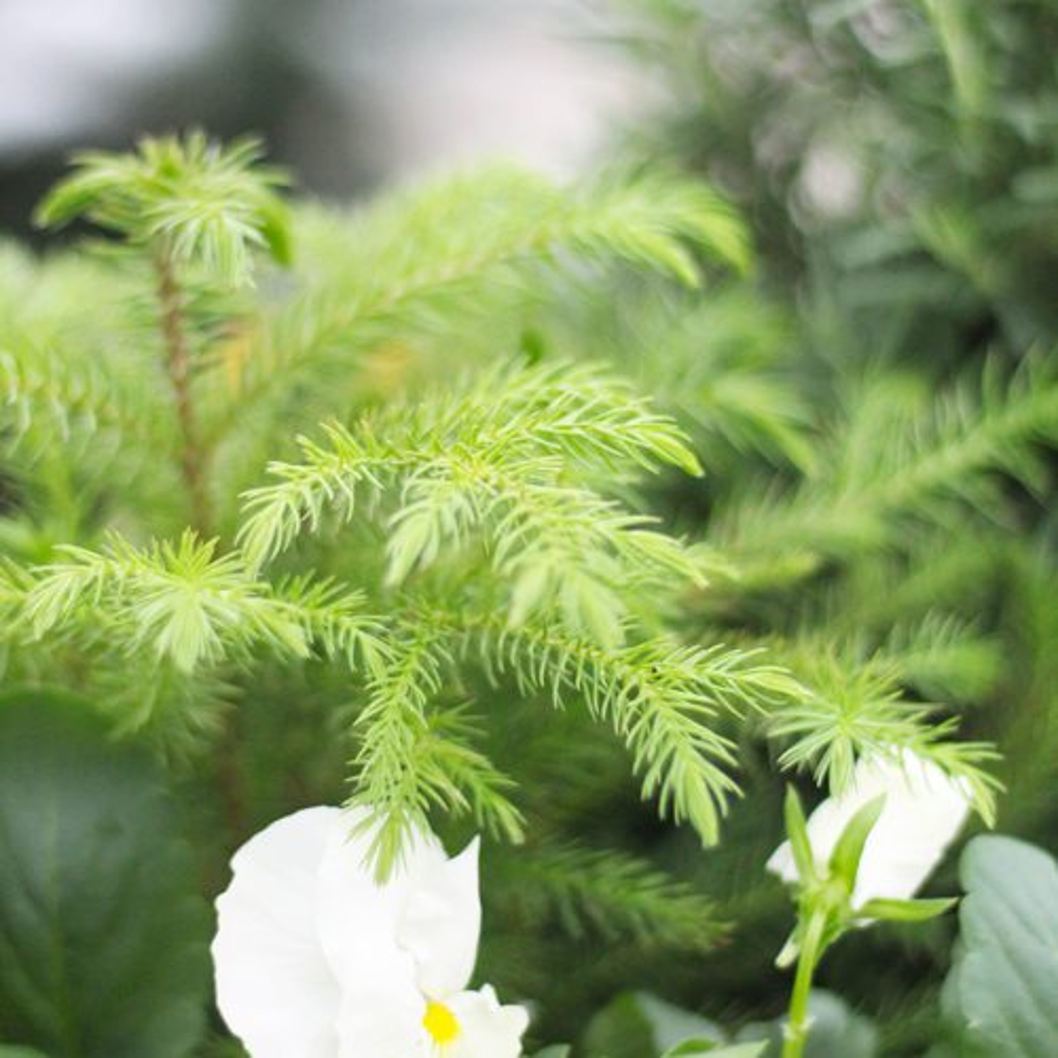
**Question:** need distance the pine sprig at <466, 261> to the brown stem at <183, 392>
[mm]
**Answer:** about 56 millimetres

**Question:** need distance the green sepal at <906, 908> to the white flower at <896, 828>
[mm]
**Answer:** about 27 millimetres

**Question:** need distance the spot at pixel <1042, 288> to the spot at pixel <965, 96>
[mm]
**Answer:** about 56 millimetres

